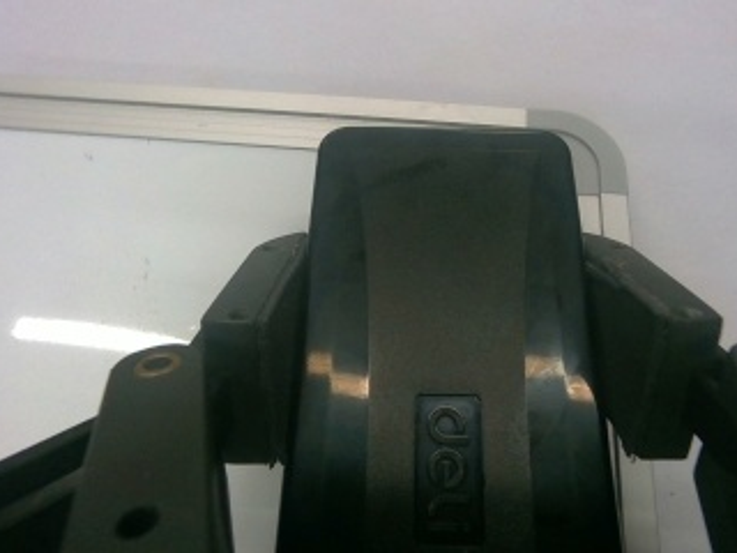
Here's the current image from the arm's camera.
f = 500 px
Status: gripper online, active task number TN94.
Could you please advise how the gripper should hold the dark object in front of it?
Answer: Keep the two fingers pressed evenly against its opposite sides, firmly enough that its smooth casing doesn't slip.
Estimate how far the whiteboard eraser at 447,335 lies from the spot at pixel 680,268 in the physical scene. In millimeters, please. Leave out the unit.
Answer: 83
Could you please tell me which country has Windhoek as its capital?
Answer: Namibia
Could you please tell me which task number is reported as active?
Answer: TN94
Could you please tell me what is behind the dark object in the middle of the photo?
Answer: Behind it is a glossy white board with a silvery frame and a grey rounded corner, against a pale, plain surface.
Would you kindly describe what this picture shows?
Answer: A dark gripper holds a dark, smooth object with raised lettering between its two fingers, in front of a framed white board.
